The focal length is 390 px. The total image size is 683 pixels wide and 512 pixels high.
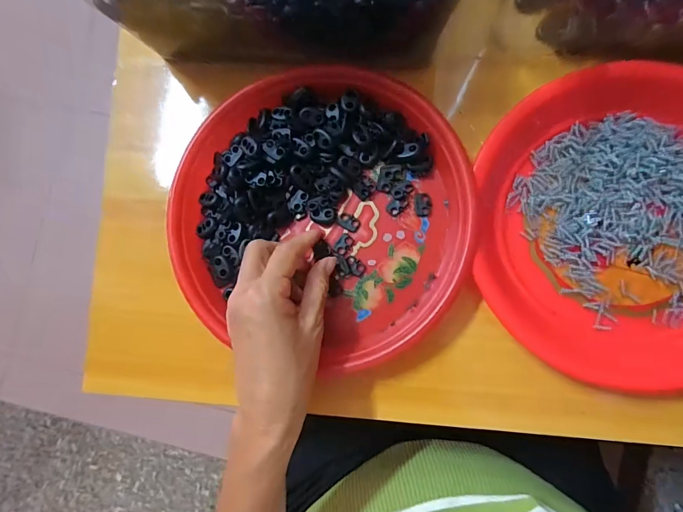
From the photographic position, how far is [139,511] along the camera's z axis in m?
0.84

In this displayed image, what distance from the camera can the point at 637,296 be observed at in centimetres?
29.2

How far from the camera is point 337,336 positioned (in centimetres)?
31.8

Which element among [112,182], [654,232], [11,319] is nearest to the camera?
[654,232]

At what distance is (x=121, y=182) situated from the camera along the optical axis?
0.37 metres

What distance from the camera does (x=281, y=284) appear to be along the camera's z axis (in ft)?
0.85

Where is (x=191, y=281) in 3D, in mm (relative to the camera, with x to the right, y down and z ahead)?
(-123, 21, 314)

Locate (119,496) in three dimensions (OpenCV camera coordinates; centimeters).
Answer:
(-49.2, 53.3, 84.9)

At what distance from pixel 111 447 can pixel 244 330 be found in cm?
85.6

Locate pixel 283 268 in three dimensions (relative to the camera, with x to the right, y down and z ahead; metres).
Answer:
(-0.040, 0.008, 0.265)

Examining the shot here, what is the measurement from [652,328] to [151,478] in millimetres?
943

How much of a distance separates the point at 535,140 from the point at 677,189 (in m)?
0.11

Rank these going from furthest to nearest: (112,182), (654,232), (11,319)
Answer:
(11,319)
(112,182)
(654,232)

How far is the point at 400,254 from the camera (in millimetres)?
314

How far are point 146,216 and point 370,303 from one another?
25.5cm

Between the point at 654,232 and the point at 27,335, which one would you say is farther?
the point at 27,335

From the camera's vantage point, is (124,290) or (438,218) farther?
(124,290)

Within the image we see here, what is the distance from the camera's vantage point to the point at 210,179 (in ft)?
1.10

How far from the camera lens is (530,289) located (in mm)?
298

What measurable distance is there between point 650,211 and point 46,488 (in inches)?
48.24

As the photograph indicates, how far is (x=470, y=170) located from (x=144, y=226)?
12.55 inches

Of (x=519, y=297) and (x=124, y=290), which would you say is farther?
(x=124, y=290)

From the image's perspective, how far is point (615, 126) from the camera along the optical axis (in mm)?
300
